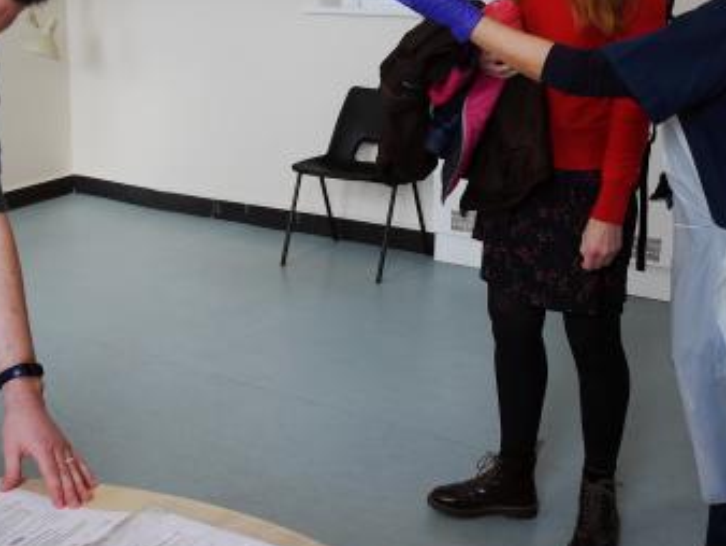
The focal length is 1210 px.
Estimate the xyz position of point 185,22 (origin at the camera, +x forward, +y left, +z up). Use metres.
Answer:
(5.59, 0.83, 1.17)

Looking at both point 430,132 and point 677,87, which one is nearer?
point 677,87

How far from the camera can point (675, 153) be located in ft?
6.77

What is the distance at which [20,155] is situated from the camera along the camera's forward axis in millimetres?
5824

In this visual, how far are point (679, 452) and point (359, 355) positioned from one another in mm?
1088

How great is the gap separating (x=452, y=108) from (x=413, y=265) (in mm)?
2421

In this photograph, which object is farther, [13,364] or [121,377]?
[121,377]

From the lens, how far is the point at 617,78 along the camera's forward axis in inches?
77.7

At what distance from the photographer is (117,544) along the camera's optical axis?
1.34 metres

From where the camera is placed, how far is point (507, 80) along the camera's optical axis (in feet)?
8.30

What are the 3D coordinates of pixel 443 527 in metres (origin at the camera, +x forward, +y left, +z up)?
(2.86, -0.18, -0.59)

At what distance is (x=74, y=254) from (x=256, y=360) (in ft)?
4.88

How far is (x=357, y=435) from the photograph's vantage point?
3368 millimetres

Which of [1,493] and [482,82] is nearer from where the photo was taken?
[1,493]

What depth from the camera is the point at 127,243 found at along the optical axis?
5278mm

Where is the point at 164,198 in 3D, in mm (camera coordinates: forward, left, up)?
(5893, 978, 365)

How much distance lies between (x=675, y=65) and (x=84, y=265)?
345cm

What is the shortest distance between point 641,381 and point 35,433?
2.65 meters

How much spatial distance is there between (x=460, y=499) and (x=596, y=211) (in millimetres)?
819

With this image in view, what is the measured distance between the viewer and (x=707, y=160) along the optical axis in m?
2.00

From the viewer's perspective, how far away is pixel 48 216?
572 cm

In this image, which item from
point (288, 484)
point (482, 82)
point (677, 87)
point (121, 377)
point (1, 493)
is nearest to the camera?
point (1, 493)

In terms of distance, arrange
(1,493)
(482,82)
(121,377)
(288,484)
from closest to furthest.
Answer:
(1,493)
(482,82)
(288,484)
(121,377)
